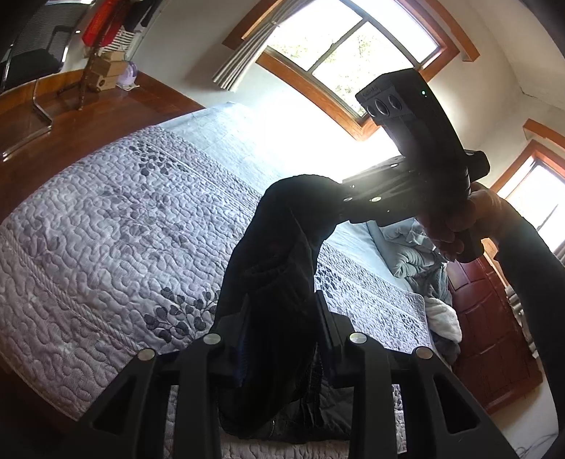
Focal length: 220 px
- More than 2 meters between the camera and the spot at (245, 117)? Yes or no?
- No
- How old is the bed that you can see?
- I can't tell its age from the photo.
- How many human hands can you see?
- One hand.
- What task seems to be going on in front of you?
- A piece of black fabric is being handled over a bed, perhaps to fold it.
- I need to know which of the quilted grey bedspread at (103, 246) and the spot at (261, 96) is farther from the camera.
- The spot at (261, 96) is farther.
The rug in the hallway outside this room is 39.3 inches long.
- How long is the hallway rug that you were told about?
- The hallway rug is 39.3 inches long.
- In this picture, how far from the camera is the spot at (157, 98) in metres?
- 1.71 meters or so.
